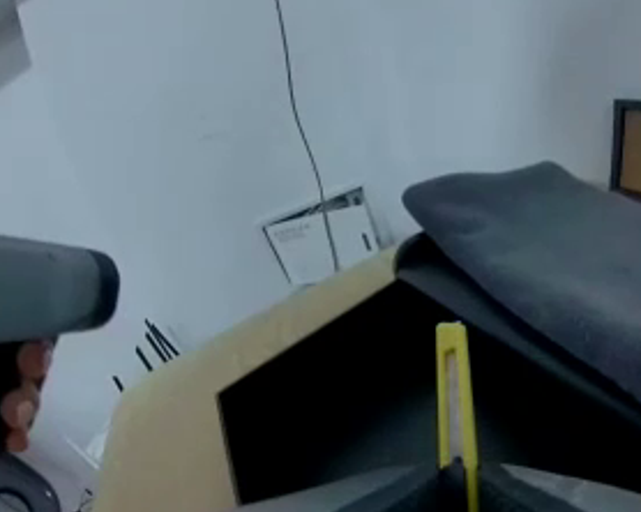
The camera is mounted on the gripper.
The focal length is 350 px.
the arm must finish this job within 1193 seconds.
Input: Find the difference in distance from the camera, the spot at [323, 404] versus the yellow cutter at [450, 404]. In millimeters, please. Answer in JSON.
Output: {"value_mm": 90}
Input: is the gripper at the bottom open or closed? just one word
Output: closed
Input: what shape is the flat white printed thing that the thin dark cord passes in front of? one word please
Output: rectangular
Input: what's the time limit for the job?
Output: 1193 seconds
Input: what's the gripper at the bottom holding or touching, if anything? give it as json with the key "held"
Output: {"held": "long thin yellow object with a slot"}
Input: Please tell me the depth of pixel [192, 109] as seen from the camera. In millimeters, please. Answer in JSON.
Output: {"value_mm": 840}
